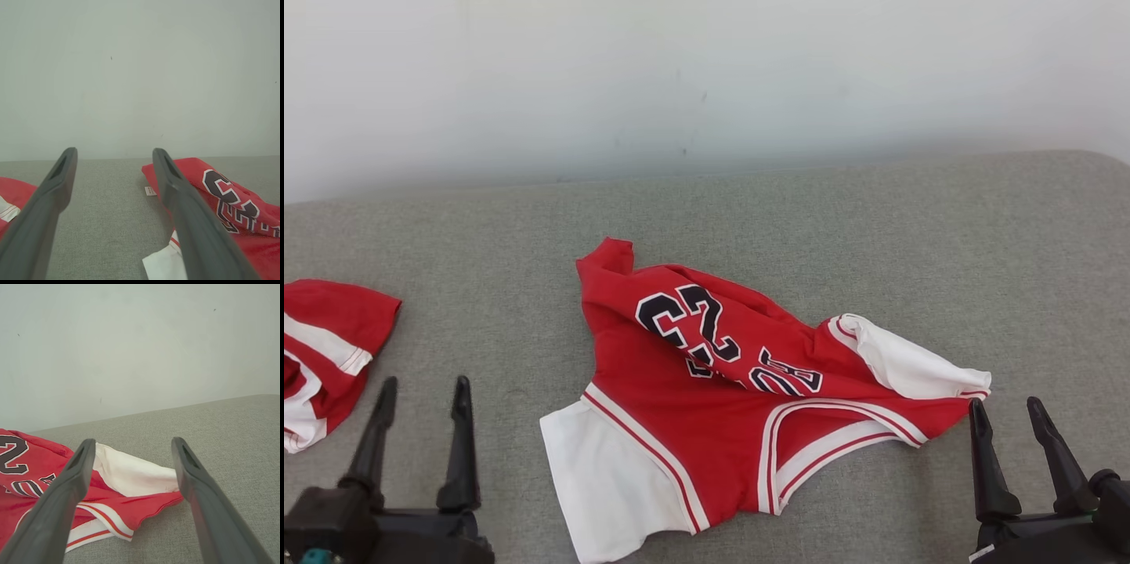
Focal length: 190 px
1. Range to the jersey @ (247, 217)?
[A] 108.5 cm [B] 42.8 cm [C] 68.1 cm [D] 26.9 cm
D
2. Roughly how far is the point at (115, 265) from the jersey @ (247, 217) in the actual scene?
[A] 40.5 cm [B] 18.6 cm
B
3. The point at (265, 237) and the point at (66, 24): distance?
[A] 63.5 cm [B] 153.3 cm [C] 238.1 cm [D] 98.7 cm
A
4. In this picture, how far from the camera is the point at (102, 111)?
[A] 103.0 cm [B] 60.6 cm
B
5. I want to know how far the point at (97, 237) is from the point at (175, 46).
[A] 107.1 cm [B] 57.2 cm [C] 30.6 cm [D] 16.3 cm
B
